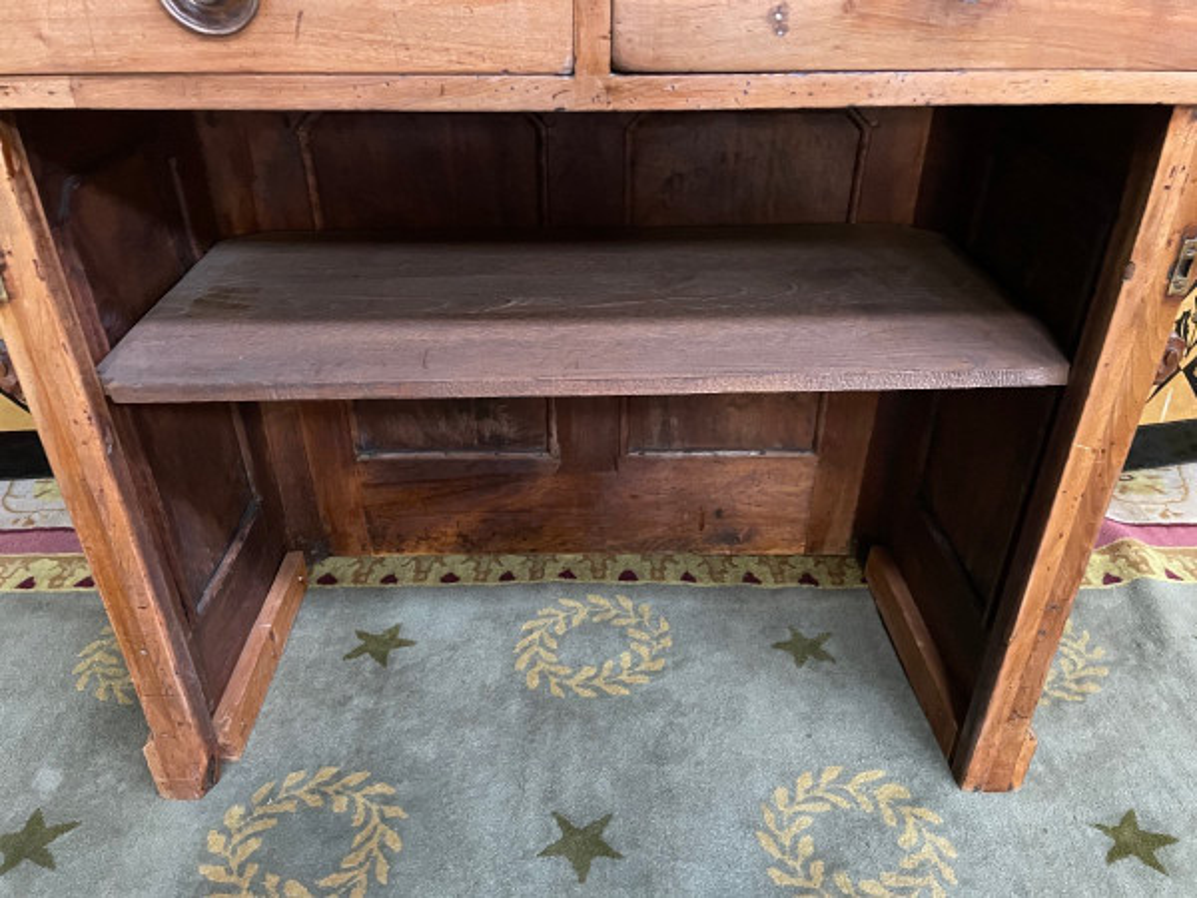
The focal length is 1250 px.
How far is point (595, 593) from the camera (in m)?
1.125
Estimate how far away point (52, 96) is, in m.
0.698
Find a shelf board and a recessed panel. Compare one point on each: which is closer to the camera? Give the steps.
Shelf board: at (579, 322), depth: about 83.8 cm
Recessed panel: at (743, 168), depth: about 96.8 cm
Compare the depths: 83.8 < 96.8
Closer: shelf board
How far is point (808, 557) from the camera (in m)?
1.168
